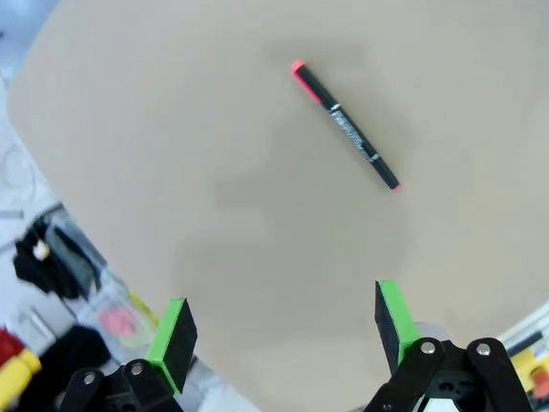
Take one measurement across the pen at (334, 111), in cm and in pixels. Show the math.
True span: about 13.4 cm
Opposite edges: (293, 63), (398, 187)
Span in the image = sqrt((398 - 293)^2 + (187 - 63)^2) = 162 px
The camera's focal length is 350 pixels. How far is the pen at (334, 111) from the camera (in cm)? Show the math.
Distance from the camera = focal length * true span / span in the image = 350 * 13.4 / 162 = 29.0 cm
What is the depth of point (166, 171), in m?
0.322
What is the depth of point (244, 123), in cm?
29.4
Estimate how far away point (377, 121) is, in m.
0.273
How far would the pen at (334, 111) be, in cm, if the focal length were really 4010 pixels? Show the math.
Distance from the camera = focal length * true span / span in the image = 4010 * 13.4 / 162 = 331.7 cm
